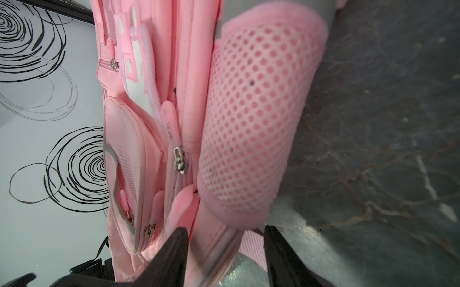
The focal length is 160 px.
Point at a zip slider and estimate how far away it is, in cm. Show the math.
Pixel: (179, 163)
Edge pixels: (179, 145), (181, 174)
Apparent size = √((181 − 179)² + (174 − 145)²) = 29 px
Actual size ≈ 1.8 cm
Depth = focal length × actual size / apparent size = 160 × 1.8 / 29 = 9.9 cm
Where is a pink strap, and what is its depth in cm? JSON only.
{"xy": [251, 247], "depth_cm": 13.4}
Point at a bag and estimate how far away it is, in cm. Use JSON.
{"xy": [178, 123], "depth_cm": 10.3}
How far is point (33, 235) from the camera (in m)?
0.532
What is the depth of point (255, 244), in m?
0.132
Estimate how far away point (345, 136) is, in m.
0.084
